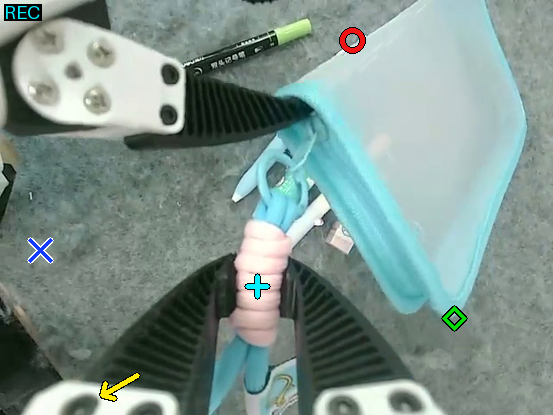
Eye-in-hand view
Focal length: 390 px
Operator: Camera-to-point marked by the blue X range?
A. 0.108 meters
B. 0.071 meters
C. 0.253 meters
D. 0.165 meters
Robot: C
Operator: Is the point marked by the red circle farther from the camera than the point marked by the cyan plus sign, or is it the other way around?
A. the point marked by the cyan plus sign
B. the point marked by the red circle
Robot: B
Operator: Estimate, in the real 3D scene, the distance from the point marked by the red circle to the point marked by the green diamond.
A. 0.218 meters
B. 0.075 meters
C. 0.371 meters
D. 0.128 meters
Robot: A
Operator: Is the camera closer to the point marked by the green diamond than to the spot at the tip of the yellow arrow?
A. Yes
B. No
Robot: B
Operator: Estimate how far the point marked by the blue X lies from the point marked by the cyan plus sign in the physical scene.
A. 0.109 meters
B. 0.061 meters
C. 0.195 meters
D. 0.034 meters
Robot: C
